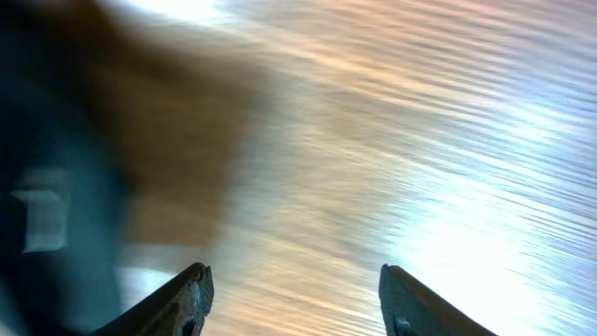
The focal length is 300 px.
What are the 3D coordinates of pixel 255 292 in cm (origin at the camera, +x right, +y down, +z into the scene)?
(-2.4, 7.4, 17.8)

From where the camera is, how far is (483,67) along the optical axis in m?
0.108

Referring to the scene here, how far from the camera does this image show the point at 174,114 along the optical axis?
136mm

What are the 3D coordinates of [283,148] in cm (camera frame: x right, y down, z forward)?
(-0.6, -0.8, 13.5)

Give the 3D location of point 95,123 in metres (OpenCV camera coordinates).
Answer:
(-0.097, -0.021, 0.146)

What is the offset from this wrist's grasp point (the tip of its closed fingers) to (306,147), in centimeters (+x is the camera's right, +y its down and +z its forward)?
(0.5, -4.4, 3.8)

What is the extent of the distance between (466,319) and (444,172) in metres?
0.078

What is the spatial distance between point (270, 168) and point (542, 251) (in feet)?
0.422

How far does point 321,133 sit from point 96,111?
0.107 meters

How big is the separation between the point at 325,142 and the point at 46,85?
0.128 m

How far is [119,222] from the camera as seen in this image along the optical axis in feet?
0.557

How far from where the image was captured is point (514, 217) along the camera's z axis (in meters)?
0.130

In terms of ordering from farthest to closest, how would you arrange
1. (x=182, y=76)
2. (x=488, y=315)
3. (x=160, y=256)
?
(x=160, y=256) > (x=488, y=315) > (x=182, y=76)

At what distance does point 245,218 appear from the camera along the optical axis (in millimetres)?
155

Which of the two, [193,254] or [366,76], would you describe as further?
[193,254]

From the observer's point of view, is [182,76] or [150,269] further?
[150,269]

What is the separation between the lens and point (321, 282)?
166 mm

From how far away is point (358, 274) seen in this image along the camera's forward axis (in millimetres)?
159

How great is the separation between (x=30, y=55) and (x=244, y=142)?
0.100 m

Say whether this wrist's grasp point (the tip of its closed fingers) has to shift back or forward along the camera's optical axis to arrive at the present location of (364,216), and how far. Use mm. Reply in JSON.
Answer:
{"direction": "forward", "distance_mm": 48}

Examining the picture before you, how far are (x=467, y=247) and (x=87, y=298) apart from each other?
0.207m

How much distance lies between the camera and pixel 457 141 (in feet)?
0.396

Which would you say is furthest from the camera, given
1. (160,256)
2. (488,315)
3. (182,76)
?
(160,256)

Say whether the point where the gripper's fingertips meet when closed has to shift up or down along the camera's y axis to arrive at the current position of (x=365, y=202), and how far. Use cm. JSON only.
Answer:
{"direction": "up", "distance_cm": 1.9}

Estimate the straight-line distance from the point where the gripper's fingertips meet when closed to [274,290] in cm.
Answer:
8.9

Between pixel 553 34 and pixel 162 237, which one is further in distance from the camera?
pixel 162 237

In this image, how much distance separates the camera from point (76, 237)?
15.7 centimetres
